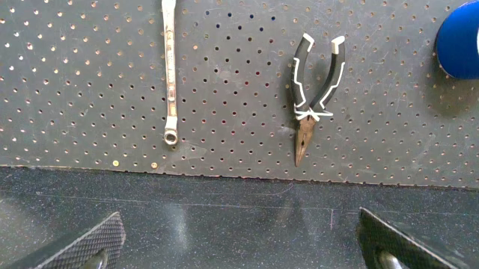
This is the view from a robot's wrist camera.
Operator: Distance from the end of the fingers to the pliers, please. Report lengths in centimetres.
Robot: 22
Operator: Along the gripper's pointing direction, how far is the fingertip plane from the blue tape roll, in centimetres?
Robot: 23
Operator: please estimate depth for the wrench
Report lengths in centimetres.
Robot: 27
Operator: I need to point straight at the blue tape roll. How much left/right, how much up/down, in centimetres? Positive means right and down.
Robot: (23, -5)
Operator: do i go right to grab the wrench?
Robot: No.
